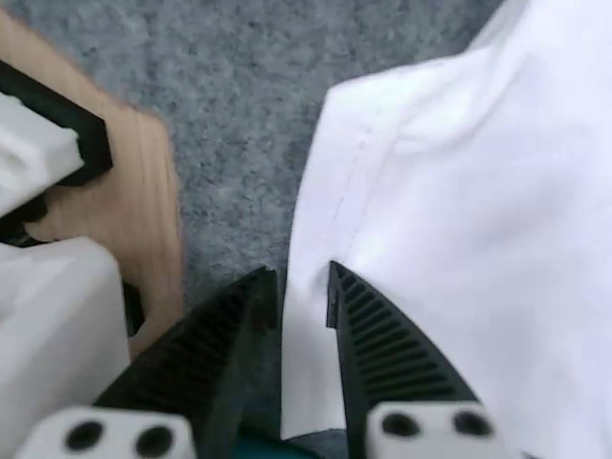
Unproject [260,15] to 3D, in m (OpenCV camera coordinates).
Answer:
(-0.009, -0.045, 0.094)

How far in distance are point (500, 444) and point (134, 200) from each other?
0.10 meters

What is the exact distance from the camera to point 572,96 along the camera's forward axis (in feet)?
0.31

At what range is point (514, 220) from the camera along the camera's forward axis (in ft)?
0.36

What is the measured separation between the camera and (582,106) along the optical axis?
9.5cm

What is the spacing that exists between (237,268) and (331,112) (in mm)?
52

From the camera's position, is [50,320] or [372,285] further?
[372,285]

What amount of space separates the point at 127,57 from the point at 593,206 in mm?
116

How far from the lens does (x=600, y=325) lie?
121 millimetres

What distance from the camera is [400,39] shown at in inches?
3.69

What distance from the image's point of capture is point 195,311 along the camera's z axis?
0.11 metres

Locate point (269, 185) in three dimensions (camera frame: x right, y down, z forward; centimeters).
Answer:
(-0.8, -1.0, 11.3)

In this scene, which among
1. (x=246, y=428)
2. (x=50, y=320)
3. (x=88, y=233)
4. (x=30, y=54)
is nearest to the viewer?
(x=50, y=320)

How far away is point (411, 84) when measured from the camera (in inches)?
3.84

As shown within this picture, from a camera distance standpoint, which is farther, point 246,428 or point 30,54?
point 246,428

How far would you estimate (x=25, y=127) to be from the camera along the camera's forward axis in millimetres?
98

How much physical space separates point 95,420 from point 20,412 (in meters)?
0.01

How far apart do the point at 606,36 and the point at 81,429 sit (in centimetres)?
12.3

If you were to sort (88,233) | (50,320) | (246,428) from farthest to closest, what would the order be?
(246,428)
(88,233)
(50,320)

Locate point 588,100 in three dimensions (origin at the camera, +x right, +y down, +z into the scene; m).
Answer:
(0.062, -0.027, 0.094)

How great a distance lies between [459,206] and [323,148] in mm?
37

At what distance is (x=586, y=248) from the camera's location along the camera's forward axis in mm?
111
